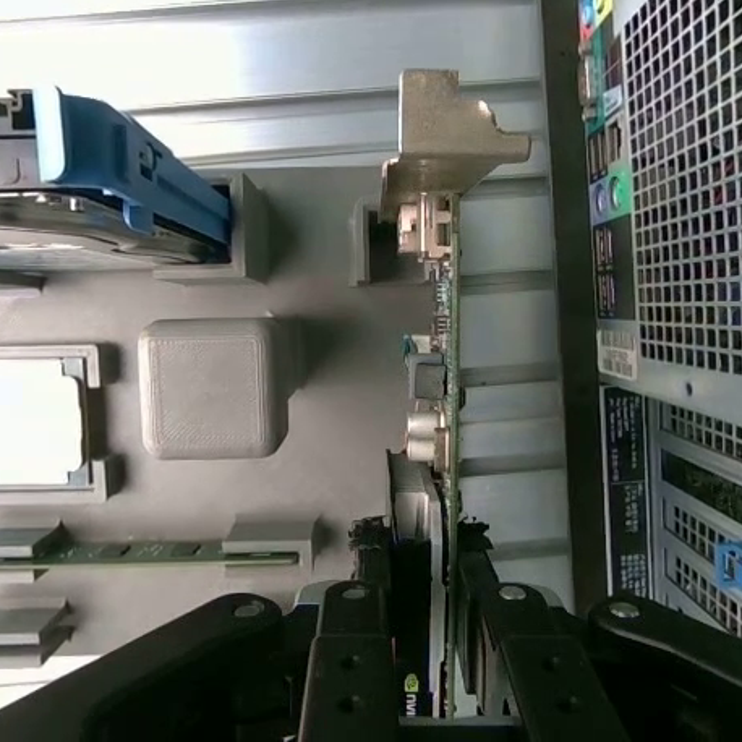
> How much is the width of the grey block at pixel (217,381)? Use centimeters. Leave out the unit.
3.1
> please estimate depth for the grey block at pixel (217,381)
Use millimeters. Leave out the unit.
129
